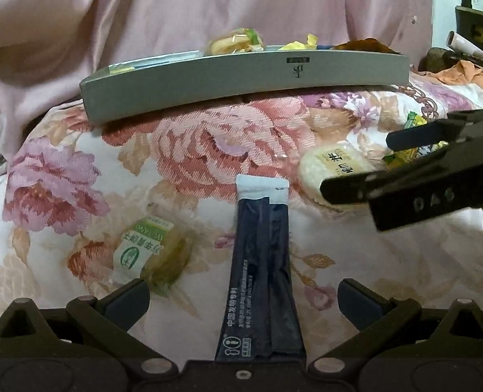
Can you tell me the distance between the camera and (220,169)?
248mm

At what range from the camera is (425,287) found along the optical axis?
0.539 feet

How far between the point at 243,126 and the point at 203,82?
5.3 cm

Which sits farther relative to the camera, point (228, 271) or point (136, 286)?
point (228, 271)

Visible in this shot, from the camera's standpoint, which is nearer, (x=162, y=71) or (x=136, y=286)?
(x=136, y=286)

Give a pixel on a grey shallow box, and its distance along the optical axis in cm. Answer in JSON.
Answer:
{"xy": [241, 87], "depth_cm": 23.9}

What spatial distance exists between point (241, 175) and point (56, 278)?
170mm

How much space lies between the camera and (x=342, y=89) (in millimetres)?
286

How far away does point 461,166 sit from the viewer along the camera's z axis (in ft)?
0.341

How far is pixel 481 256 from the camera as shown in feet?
0.585

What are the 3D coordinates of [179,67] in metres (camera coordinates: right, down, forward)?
(-0.048, -0.100, 0.210)

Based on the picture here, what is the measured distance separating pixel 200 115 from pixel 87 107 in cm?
9.6

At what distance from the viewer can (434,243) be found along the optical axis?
0.641 ft

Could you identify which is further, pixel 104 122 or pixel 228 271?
pixel 104 122

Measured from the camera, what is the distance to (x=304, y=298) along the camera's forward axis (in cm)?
16.7

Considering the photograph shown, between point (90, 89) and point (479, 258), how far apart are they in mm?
336

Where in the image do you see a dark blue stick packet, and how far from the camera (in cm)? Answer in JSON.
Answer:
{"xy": [264, 274], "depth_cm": 16.6}

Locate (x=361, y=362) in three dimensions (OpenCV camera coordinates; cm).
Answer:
(2.8, 3.9, 5.7)

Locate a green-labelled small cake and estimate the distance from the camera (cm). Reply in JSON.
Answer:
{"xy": [152, 254], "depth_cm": 16.9}

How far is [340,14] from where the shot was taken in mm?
613
